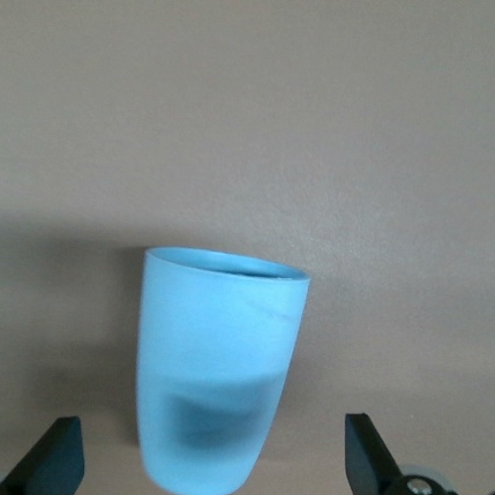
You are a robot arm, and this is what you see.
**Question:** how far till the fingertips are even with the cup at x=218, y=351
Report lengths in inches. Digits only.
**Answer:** 0.5

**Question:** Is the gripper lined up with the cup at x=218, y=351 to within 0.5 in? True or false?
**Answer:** False.

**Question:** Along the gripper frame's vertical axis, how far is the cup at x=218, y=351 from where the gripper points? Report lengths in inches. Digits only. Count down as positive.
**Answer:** -0.9

